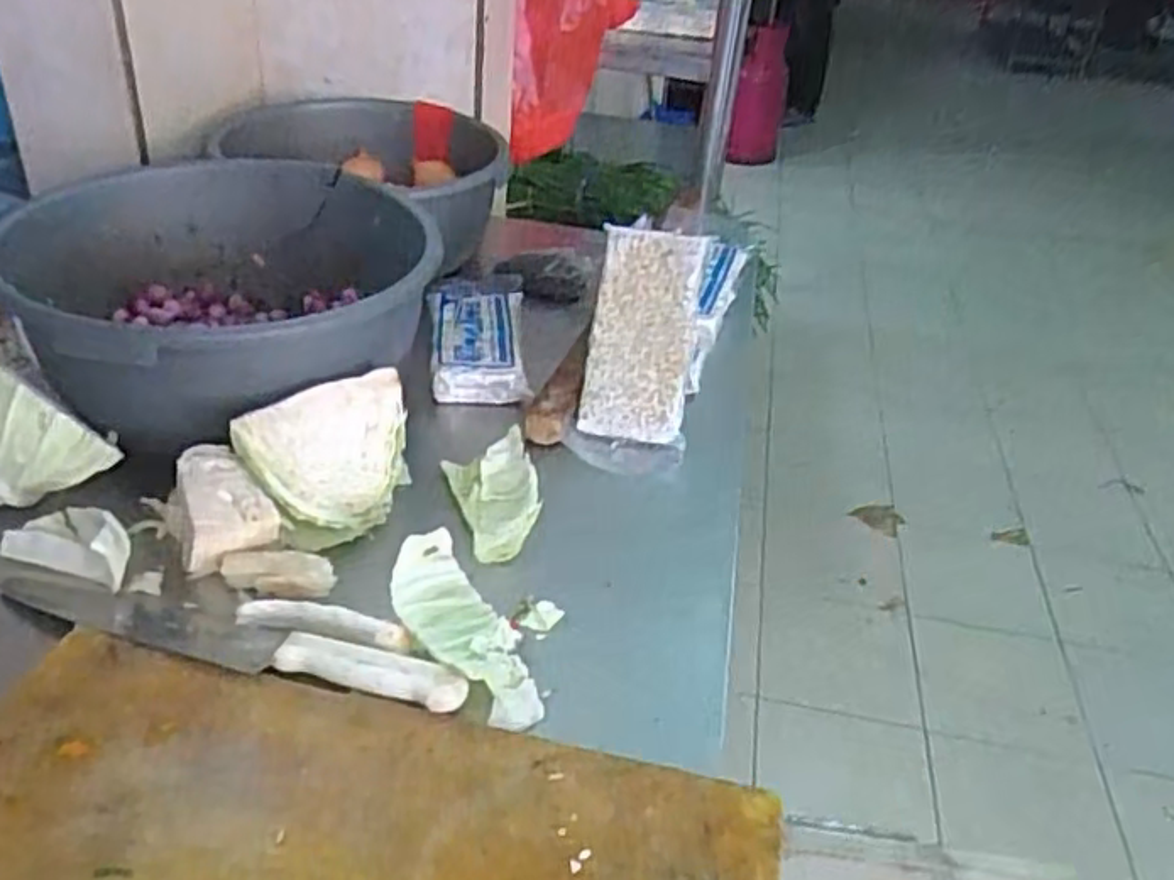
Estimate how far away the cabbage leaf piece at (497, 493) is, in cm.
80.6
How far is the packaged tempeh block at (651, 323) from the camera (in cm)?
93.0
